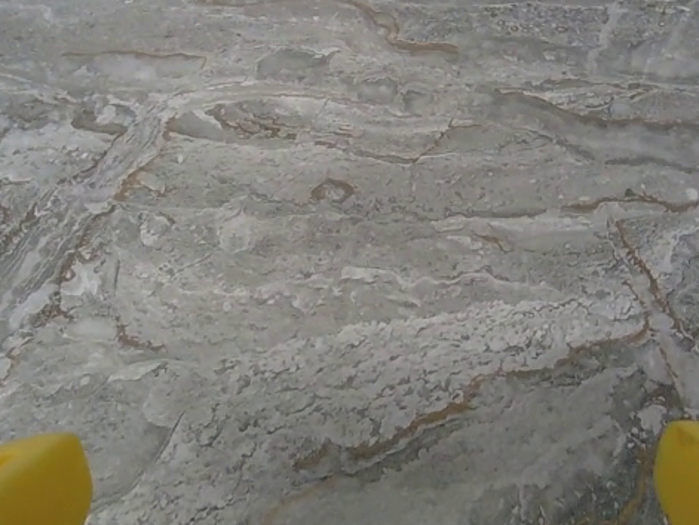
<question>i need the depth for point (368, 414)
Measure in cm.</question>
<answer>15.8 centimeters.</answer>
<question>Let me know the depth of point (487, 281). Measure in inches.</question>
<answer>7.1 inches.</answer>
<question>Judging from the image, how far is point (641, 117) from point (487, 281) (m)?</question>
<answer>0.100 meters.</answer>
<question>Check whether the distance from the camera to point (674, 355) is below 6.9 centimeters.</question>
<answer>No.</answer>
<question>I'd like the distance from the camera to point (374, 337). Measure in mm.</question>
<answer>171 millimeters.</answer>
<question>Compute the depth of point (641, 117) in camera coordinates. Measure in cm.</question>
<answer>21.7 centimeters.</answer>
